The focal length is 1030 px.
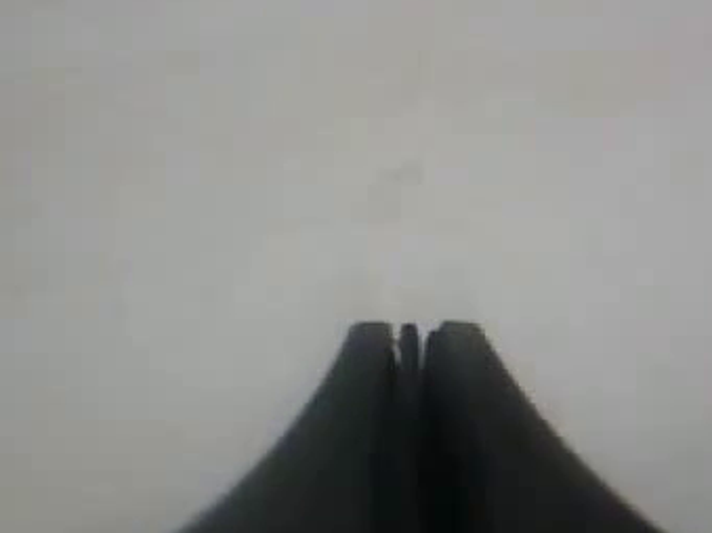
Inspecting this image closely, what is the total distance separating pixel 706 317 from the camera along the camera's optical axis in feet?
1.19

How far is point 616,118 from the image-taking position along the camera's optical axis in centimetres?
37.4

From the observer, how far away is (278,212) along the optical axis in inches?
15.21

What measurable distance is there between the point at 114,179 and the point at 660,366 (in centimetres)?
21.2

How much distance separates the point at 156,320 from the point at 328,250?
0.221 feet

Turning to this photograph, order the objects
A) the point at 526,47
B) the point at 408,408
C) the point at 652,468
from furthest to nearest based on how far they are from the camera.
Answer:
the point at 526,47 → the point at 652,468 → the point at 408,408

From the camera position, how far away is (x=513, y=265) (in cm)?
37.3

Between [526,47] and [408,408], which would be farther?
[526,47]

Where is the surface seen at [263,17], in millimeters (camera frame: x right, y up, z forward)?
(-36, 96, 396)

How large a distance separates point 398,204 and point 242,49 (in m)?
0.09

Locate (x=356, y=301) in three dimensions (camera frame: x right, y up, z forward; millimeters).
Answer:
(0, -12, 379)

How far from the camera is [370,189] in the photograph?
1.256 ft

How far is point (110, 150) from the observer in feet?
1.30

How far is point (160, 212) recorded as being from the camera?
392 millimetres

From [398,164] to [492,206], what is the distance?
3.9cm

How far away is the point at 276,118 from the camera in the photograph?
0.39 m

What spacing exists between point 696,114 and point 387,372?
0.993ft

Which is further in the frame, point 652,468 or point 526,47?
point 526,47

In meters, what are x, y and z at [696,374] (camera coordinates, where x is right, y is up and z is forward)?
(0.119, -0.038, 0.360)

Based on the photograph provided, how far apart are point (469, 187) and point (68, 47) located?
165 mm

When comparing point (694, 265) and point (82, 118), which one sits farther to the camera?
point (82, 118)

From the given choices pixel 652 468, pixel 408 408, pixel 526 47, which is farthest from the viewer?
pixel 526 47

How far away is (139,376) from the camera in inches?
15.16
